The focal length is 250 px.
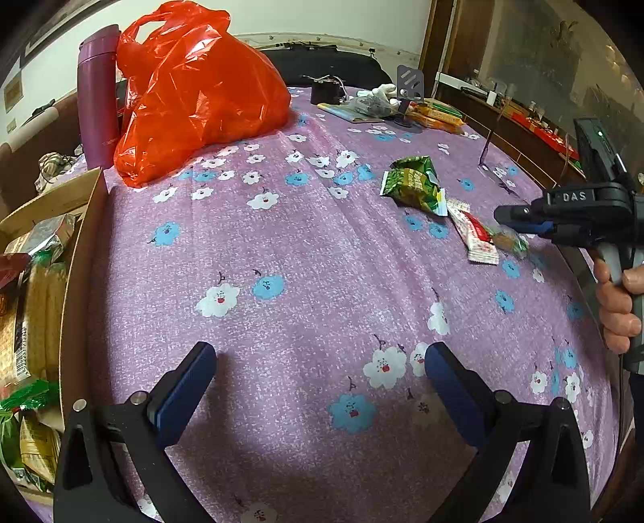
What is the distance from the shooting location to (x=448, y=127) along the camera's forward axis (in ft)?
1.341

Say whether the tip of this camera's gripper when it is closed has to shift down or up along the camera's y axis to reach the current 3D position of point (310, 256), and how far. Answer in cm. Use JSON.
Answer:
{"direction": "up", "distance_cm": 4.5}

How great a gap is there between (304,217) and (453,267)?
4.92 inches

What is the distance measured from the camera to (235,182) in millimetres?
214

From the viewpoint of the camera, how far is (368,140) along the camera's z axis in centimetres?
30.5

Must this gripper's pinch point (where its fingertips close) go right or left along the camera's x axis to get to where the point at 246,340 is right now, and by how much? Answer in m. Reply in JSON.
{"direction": "left", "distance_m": 0.040}

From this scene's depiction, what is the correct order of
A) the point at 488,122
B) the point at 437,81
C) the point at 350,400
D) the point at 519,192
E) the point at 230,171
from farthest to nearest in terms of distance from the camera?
the point at 437,81 > the point at 488,122 > the point at 519,192 > the point at 230,171 > the point at 350,400

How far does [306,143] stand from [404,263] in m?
0.199

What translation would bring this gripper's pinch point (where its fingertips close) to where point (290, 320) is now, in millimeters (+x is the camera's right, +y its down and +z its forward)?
(-17, -7, 6)

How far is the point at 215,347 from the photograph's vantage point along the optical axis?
12.1 cm

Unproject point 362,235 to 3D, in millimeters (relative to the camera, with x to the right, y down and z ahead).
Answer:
(31, -26, 184)

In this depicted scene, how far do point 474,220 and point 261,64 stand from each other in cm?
31.7

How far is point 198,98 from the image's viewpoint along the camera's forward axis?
198 millimetres

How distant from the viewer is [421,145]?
1.074 ft

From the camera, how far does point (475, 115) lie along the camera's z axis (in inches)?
33.59

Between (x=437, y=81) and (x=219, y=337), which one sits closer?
(x=219, y=337)

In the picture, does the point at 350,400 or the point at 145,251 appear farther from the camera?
the point at 145,251

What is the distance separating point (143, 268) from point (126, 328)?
4.8 centimetres

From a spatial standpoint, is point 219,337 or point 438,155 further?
point 438,155

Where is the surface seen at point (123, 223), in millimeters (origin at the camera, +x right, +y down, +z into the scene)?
(-182, -44, 171)

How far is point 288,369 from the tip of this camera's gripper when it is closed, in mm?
25

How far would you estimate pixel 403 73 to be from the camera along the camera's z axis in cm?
32.7

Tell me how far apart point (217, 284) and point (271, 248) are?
4.5cm

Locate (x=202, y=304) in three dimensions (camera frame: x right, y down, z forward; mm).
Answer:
(-71, 20, 135)

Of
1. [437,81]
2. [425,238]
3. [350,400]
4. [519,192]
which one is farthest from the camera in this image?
[437,81]

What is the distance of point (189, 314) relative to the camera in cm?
13.0

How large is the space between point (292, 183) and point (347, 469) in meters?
0.223
